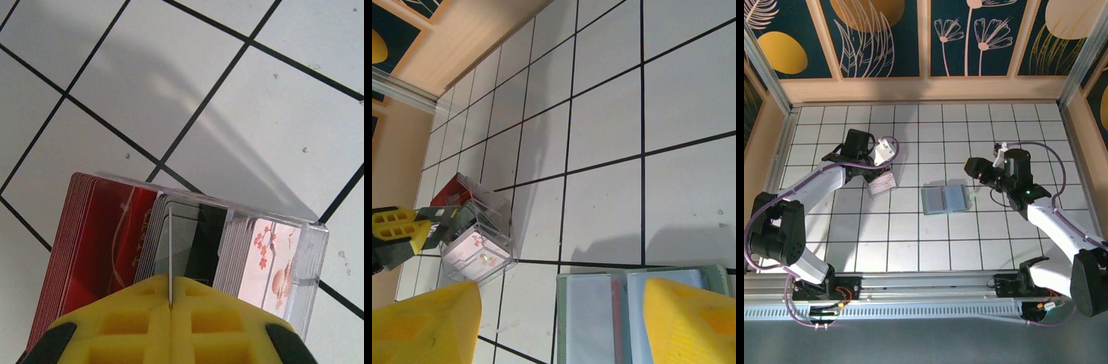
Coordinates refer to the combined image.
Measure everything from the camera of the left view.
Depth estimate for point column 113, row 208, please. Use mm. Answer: Somewhere near 132 mm.
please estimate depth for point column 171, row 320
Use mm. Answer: Somewhere near 67 mm.
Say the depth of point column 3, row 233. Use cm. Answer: It's about 22.9 cm away.
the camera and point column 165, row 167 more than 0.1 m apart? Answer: yes
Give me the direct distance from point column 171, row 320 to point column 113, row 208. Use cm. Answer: They're about 7.4 cm apart.
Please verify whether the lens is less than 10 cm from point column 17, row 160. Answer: no
